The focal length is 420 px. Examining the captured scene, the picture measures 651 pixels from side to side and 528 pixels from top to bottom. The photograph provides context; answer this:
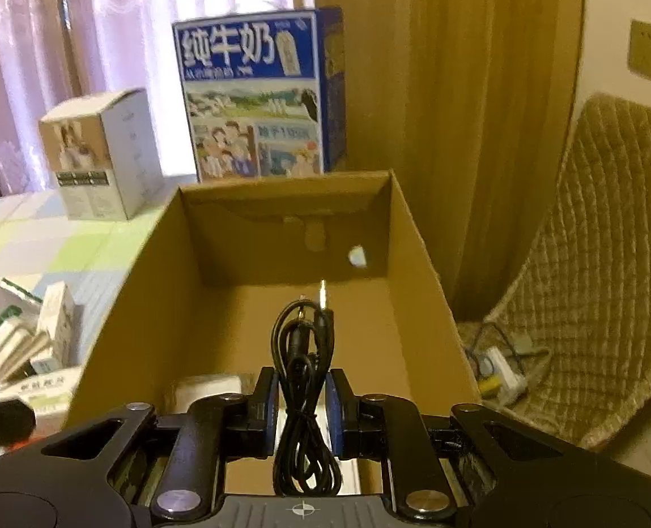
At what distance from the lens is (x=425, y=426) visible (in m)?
0.083

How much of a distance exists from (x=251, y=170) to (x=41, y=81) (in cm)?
126.1

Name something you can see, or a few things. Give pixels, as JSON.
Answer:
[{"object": "coiled black audio cable", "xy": [304, 339]}]

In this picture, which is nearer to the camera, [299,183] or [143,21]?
[299,183]

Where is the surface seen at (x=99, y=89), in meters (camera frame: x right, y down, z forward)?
(-0.809, -0.646, 1.293)

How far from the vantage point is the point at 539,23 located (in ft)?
1.964

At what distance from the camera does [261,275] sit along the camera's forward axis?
45.6 centimetres

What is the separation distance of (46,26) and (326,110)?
1.332 m

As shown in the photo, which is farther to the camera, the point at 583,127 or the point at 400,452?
the point at 583,127

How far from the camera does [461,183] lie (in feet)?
2.574

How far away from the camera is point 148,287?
0.312 metres

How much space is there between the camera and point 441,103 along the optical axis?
2.252ft

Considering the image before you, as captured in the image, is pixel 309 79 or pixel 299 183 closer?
pixel 299 183

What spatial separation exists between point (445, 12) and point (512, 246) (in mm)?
525

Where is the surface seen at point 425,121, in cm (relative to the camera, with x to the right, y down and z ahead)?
(17.8, -25.0, 70.6)

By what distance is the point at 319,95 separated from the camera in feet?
1.668

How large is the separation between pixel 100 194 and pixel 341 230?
38.8cm

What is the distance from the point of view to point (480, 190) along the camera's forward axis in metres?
0.798
